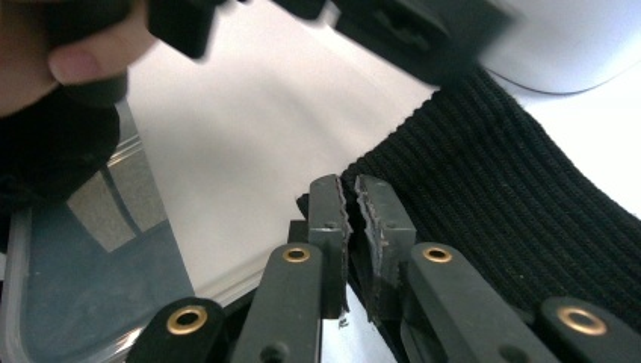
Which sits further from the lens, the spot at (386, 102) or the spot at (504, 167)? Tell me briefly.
That's the spot at (386, 102).

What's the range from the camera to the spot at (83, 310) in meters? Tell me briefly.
Around 0.134 meters.

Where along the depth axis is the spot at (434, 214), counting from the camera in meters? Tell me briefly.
Somewhere near 0.098 meters.

